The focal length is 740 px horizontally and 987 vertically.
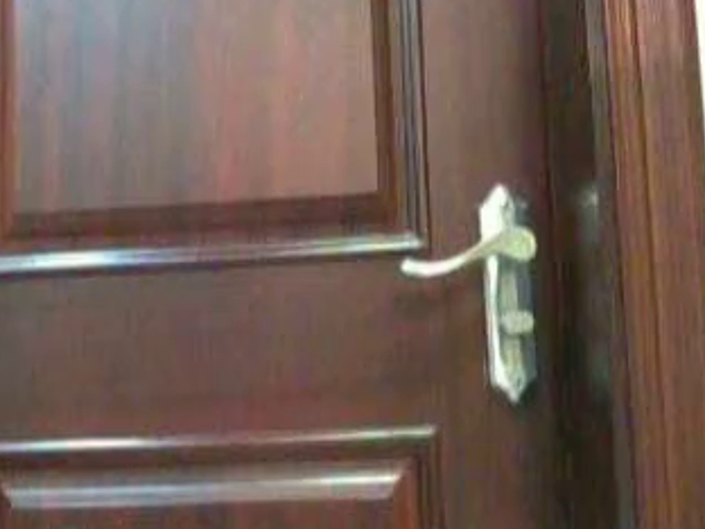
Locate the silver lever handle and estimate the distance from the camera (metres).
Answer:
(495,283), 0.681 metres

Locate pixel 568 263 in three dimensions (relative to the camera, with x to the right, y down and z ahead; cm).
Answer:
(18.5, 0.0, 67.5)

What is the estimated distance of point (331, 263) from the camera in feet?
2.232

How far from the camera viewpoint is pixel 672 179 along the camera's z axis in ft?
1.972

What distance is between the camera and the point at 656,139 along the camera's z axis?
605 millimetres

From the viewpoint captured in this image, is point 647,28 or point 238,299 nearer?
point 647,28

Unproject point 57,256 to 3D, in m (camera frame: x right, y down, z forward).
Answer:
(-0.277, -0.007, 0.654)

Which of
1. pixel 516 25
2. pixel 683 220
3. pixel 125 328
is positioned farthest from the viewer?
pixel 516 25

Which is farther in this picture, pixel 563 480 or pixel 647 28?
pixel 563 480

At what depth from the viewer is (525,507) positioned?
67.0 cm

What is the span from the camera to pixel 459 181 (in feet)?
2.302

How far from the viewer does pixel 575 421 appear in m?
0.660

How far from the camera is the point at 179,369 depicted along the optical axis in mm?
654

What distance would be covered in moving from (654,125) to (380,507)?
320 millimetres

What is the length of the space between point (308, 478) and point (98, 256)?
0.249 meters

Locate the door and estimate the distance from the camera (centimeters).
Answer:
(193,28), 69.5 centimeters

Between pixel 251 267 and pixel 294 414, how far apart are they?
109 mm

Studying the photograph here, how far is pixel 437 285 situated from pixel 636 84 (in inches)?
7.81

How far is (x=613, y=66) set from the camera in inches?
24.36
